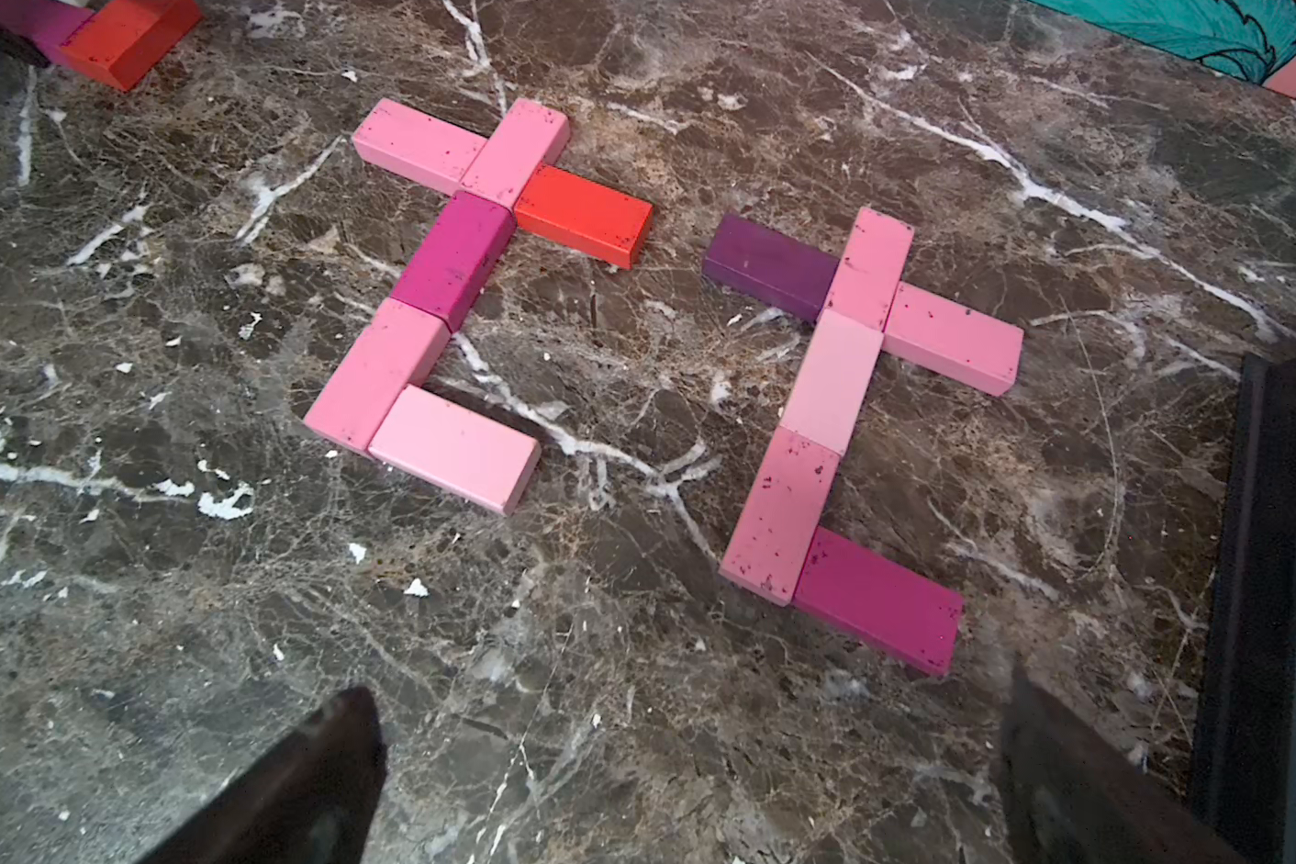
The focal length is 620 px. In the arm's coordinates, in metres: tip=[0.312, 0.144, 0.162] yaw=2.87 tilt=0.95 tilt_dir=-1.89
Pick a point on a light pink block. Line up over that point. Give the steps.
Light pink block: pixel (440, 442)
Where the gripper would land: (662, 713)
Error right in the image: about -0.092 m
Error up in the image: about 0.089 m
Image right, in the arm's axes = (cos(yaw), sin(yaw)) = (cos(2.87), sin(2.87)) = (-0.963, 0.268)
Image up, in the arm's axes = (-sin(yaw), cos(yaw)) = (-0.268, -0.963)
Move = error right * image right + error up * image up = -0.092 * (-0.963, 0.268) + 0.089 * (-0.268, -0.963) = (0.065, -0.110) m
Target = tip + move = (0.312, 0.144) + (0.065, -0.110) = (0.377, 0.034) m
Length of the move = sqrt(0.065^2 + (-0.110)^2) = 0.128 m
Already lined up (within 0.02 m)? 0.128 >= 0.02, so no
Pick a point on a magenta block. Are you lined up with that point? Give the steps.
Magenta block: pixel (446, 273)
Where the gripper would land: (662, 713)
Error right in the image: about -0.102 m
Error up in the image: about 0.162 m
Image right, in the arm's axes = (cos(yaw), sin(yaw)) = (cos(2.87), sin(2.87)) = (-0.963, 0.268)
Image up, in the arm's axes = (-sin(yaw), cos(yaw)) = (-0.268, -0.963)
Move = error right * image right + error up * image up = -0.102 * (-0.963, 0.268) + 0.162 * (-0.268, -0.963) = (0.055, -0.183) m
Target = tip + move = (0.312, 0.144) + (0.055, -0.183) = (0.367, -0.039) m
Length of the move = sqrt(0.055^2 + (-0.183)^2) = 0.191 m
Lined up (within 0.02 m)? 0.191 >= 0.02, so no
